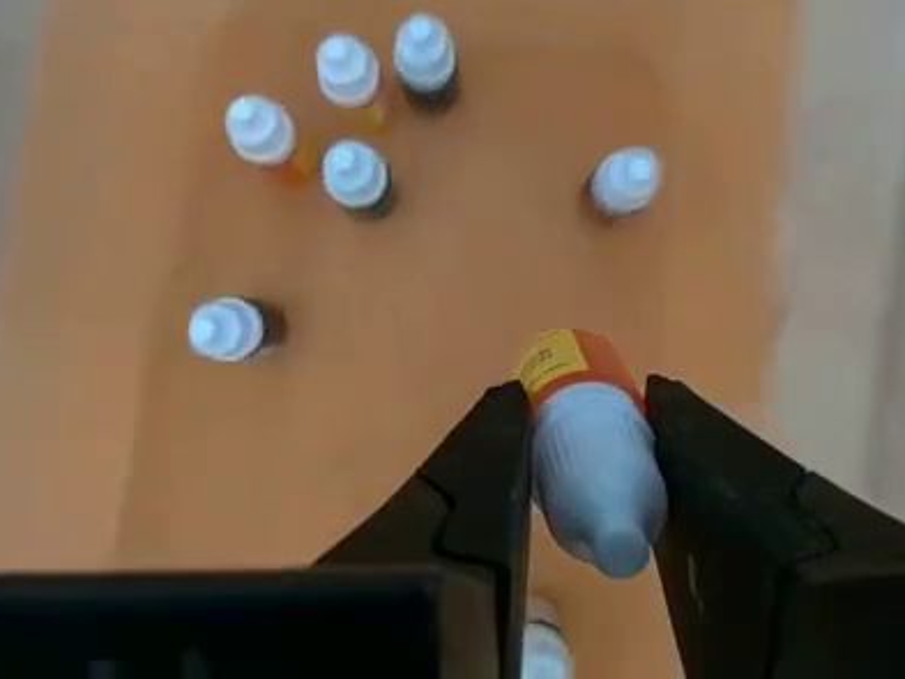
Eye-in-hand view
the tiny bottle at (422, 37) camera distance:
0.21m
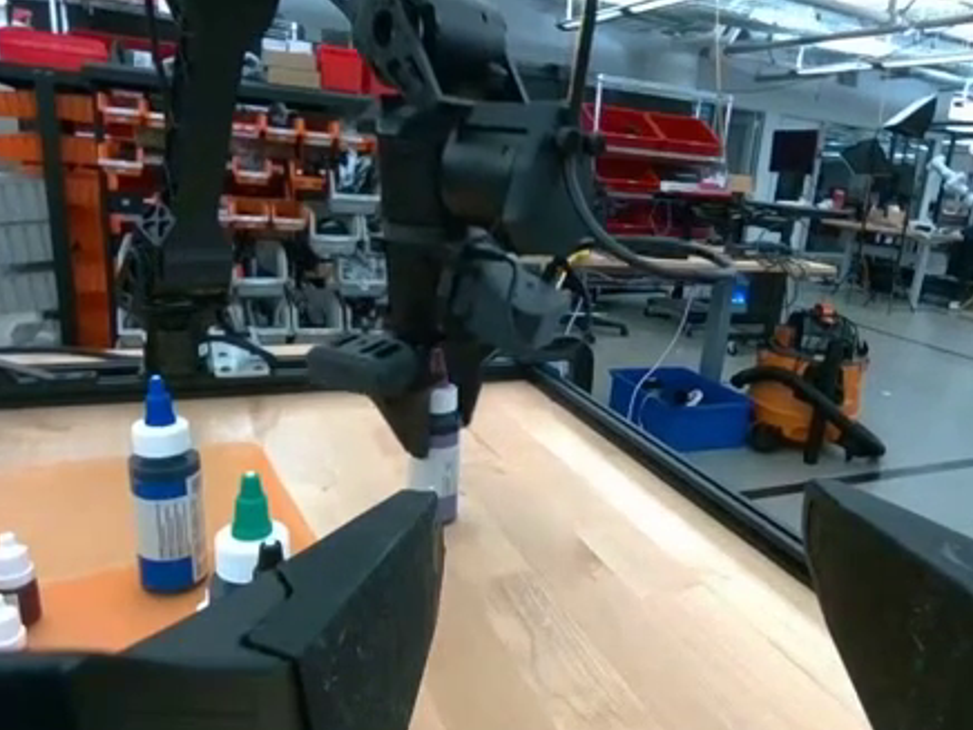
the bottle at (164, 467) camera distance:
0.37m
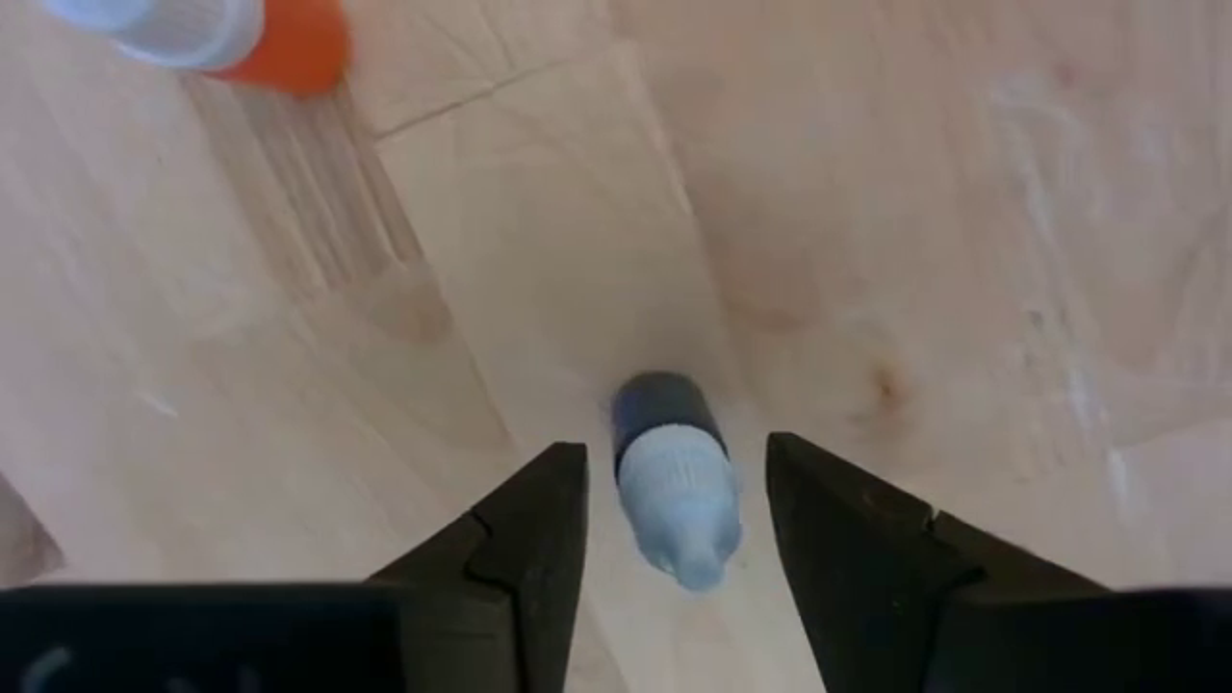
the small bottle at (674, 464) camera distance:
0.10m
